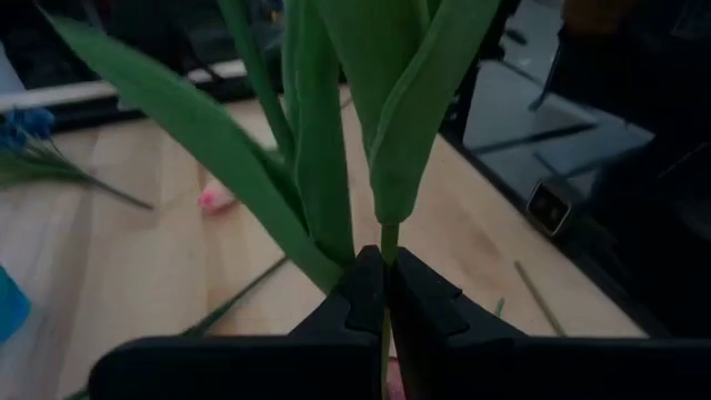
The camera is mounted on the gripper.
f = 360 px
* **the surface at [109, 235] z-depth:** 38.4cm
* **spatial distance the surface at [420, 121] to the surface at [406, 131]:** 0.4cm
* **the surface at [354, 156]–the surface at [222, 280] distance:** 23.7cm
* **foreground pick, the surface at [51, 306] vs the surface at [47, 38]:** The surface at [51, 306]
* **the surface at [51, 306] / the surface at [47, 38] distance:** 291.7cm
